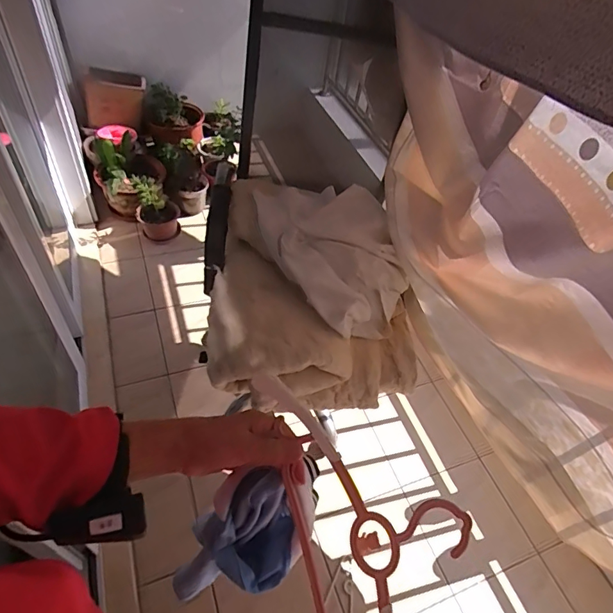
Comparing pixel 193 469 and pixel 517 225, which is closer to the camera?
pixel 193 469

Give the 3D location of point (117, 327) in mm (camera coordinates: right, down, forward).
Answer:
(-747, 82, 1747)

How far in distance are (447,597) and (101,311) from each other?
154.5 cm

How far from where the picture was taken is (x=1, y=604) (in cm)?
21.1

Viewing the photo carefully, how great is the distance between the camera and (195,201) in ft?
7.307

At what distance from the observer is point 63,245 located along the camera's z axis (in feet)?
6.737

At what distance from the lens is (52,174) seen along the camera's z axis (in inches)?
78.08

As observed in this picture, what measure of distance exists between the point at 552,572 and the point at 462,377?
27.17 inches

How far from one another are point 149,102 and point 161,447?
254.4cm

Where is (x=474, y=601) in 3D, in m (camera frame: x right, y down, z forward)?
(0.446, 0.786, 1.179)

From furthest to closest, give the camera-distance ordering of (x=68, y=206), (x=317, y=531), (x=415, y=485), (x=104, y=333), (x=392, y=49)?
(x=68, y=206)
(x=104, y=333)
(x=415, y=485)
(x=317, y=531)
(x=392, y=49)

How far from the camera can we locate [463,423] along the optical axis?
1.557m

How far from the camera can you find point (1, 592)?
0.217 m

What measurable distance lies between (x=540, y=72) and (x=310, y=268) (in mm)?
522

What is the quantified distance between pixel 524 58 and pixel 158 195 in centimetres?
171.7

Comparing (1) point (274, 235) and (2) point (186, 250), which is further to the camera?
(2) point (186, 250)

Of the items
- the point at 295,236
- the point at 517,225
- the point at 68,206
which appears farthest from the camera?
the point at 68,206

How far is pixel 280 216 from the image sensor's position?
40.97 inches

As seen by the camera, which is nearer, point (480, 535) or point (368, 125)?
point (480, 535)

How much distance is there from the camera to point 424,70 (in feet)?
3.332

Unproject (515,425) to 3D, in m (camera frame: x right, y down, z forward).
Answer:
(0.467, 0.266, 0.992)

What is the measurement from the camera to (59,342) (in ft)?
5.249

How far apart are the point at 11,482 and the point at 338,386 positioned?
2.394 ft
